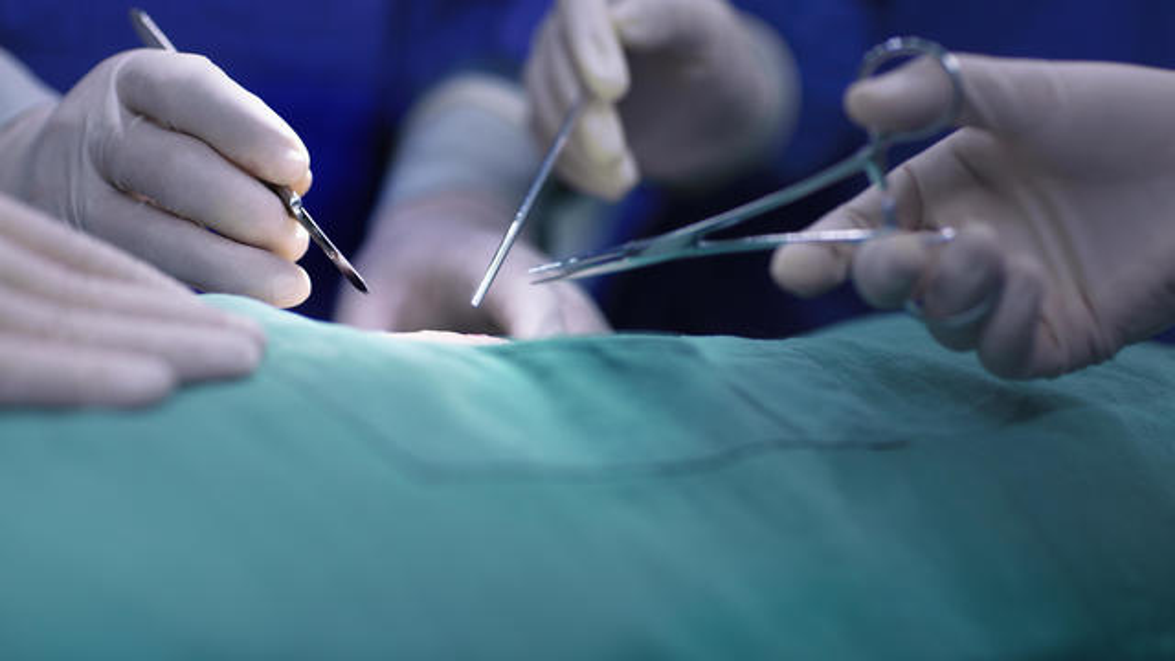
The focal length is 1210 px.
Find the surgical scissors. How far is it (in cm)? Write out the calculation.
Pixel: (788, 195)
Opposite edges: (538, 280), (961, 100)
Size in pixels = sqrt((961 - 538)^2 + (280 - 100)^2) = 460 px
Physical size: about 15.0 cm
Depth = focal length * physical size / size in pixels = 1210 * 15.0 / 460 = 39.5 cm
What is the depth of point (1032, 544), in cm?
34.3
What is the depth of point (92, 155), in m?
0.474
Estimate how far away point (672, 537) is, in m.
0.317
